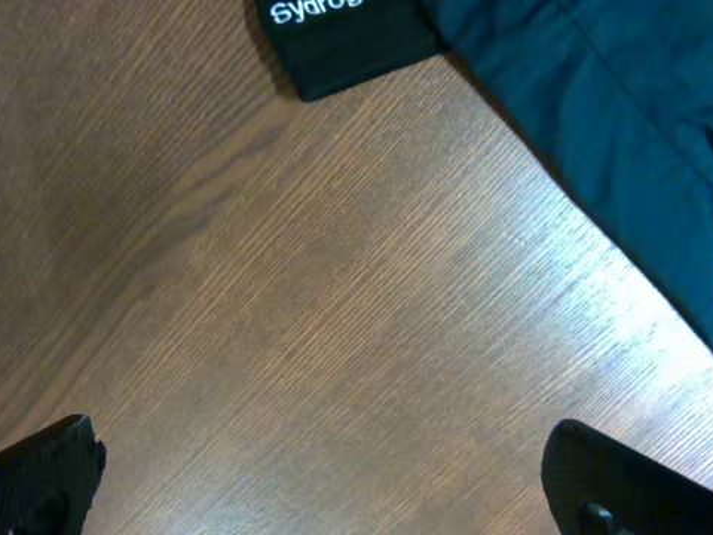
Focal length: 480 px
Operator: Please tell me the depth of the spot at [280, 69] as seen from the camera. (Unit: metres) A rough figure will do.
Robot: 0.21 metres
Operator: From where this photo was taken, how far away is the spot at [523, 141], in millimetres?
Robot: 226 millimetres
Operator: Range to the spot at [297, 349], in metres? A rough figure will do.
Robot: 0.24 metres
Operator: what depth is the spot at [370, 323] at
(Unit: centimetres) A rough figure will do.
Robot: 24 centimetres
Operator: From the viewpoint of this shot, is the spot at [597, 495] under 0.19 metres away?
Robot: yep
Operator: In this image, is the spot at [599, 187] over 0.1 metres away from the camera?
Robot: yep
